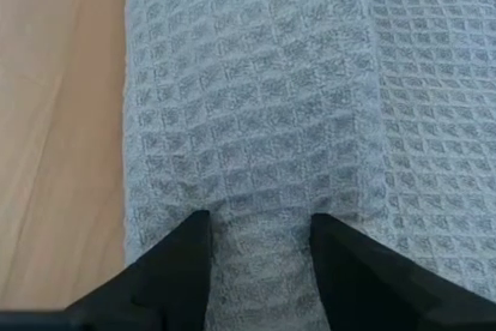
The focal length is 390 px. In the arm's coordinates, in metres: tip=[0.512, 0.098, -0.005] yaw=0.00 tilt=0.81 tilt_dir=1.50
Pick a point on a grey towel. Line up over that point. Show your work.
Grey towel: pixel (330, 94)
Going straight down, the gripper lands at: (263, 240)
Error right in the picture ≈ 0.016 m
Error up in the picture ≈ 0.034 m
Picture right, in the arm's axes = (cos(yaw), sin(yaw)) = (cos(0.00), sin(0.00)) = (1.000, 0.000)
Picture up, in the arm's axes = (-sin(yaw), cos(yaw)) = (0.000, 1.000)
Move = error right * picture right + error up * picture up = 0.016 * (1.000, 0.000) + 0.034 * (0.000, 1.000) = (0.016, 0.034) m
New position = tip + move = (0.512, 0.098) + (0.016, 0.034) = (0.528, 0.132) m
Length of the move = sqrt(0.016^2 + 0.034^2) = 0.038 m
Lined up before the move (within 0.02 m)? 0.038 >= 0.02, so no
